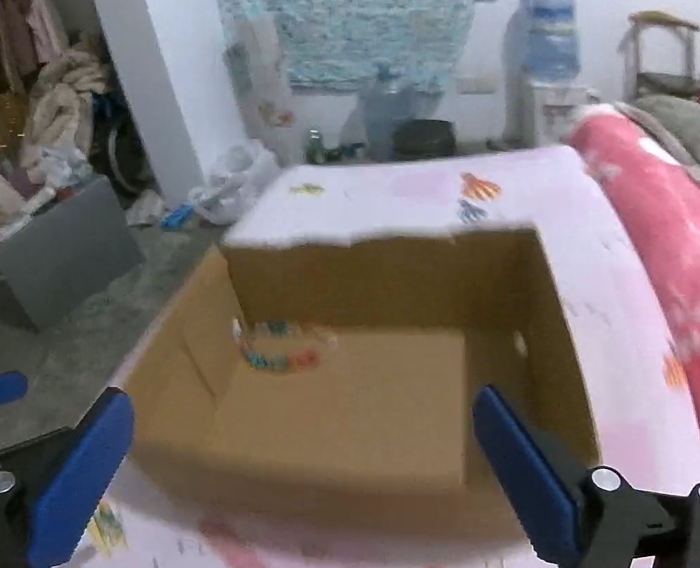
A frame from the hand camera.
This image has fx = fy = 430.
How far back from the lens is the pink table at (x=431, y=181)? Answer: 0.557 m.
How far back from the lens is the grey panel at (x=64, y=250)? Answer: 1.082 m.
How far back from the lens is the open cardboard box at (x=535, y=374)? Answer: 0.279 m.
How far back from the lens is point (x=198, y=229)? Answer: 1.550 m.
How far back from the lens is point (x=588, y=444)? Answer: 0.167 m.
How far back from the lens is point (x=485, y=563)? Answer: 0.201 m.
